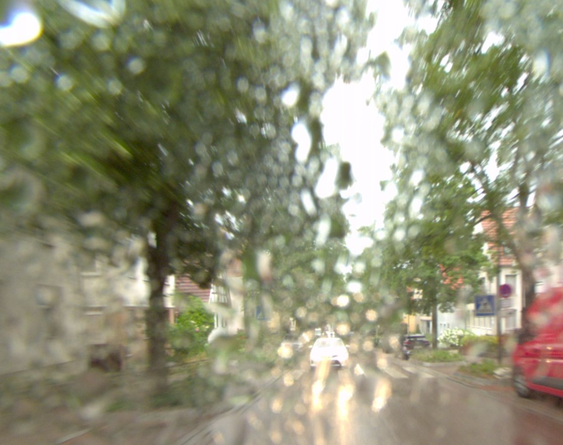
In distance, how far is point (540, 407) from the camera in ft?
28.6

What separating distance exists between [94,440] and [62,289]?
7.76 metres

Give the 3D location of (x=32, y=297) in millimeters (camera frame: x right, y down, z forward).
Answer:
(-6413, 2049, 12352)

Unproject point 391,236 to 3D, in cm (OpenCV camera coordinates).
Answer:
(365, 47, 1450)

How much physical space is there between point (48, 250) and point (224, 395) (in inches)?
277

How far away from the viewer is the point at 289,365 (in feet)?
67.8

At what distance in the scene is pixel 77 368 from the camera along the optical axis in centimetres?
1401

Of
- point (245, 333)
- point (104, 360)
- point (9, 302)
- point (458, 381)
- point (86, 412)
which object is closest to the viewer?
point (86, 412)

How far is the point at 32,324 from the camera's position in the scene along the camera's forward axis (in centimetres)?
1218

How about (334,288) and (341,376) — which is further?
(334,288)

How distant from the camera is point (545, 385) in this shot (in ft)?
26.1

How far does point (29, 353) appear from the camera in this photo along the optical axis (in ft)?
38.8

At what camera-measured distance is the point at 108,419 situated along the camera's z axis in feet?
25.8

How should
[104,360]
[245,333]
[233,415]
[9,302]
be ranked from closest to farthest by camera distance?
[233,415] → [9,302] → [104,360] → [245,333]

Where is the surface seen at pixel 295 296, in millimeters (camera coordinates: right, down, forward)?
(1410, 6486, 39206)

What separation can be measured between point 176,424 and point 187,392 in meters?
2.26

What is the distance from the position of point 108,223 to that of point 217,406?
4244 millimetres

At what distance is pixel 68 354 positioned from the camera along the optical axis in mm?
13652

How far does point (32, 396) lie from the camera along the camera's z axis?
31.8ft

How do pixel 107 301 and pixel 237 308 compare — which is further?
pixel 237 308

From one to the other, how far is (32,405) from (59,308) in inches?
172

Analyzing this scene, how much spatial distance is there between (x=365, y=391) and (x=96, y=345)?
440 inches
